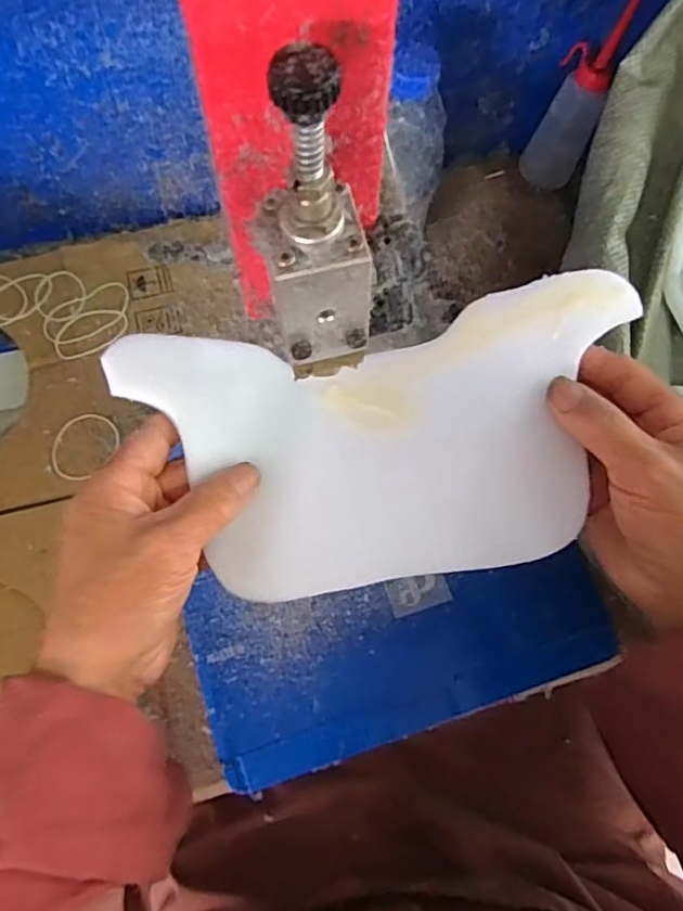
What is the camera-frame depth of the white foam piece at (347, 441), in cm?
31.5
